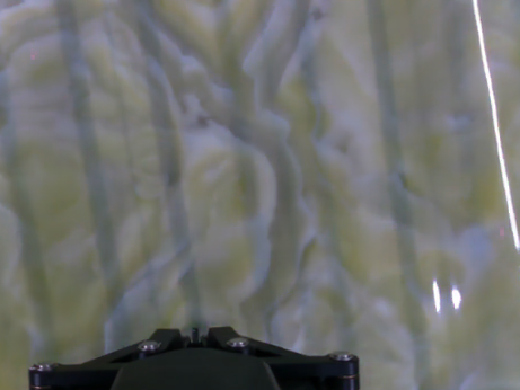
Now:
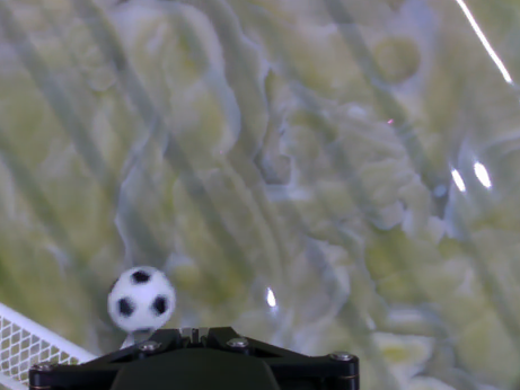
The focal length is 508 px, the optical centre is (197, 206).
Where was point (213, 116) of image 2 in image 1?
[242, 262]
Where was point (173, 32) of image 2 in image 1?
[234, 169]
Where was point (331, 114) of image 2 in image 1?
[354, 303]
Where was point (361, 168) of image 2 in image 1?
[364, 365]
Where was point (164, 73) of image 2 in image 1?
[210, 204]
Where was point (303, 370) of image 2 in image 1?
on the gripper
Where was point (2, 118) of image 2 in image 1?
[36, 189]
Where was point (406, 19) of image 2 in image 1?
[457, 242]
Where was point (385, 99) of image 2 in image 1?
[410, 308]
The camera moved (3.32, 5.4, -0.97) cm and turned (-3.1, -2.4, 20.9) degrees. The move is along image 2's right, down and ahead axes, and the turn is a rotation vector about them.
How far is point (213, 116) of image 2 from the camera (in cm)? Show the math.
In image 1: (242, 262)
Lens distortion: small
Without the rotation = (242, 262) rotated by (3.1, 2.4, -20.9) degrees = (275, 212)
Disparity in y = 212 - 116 = 96 px
Pixels from centre = 212 - 206 = 6 px
Depth = (focal length · move down - pixels from centre · move ahead) / disparity = (508 · 5.4 - 6 · (-0.97)) / 96 = (2743.2 - (-5.82)) / 96 = 2749.02 / 96 = 28.6 cm
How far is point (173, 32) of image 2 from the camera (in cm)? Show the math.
In image 1: (234, 169)
Lens distortion: small
Without the rotation = (234, 169) rotated by (3.1, 2.4, -20.9) degrees = (234, 127)
Disparity in y = 127 - 32 = 95 px
Pixels from centre = 127 - 206 = -79 px
Depth = (focal length · move down - pixels from centre · move ahead) / disparity = (508 · 5.4 - (-79) · (-0.97)) / 95 = (2743.2 - 76.63) / 95 = 2666.57 / 95 = 28.1 cm
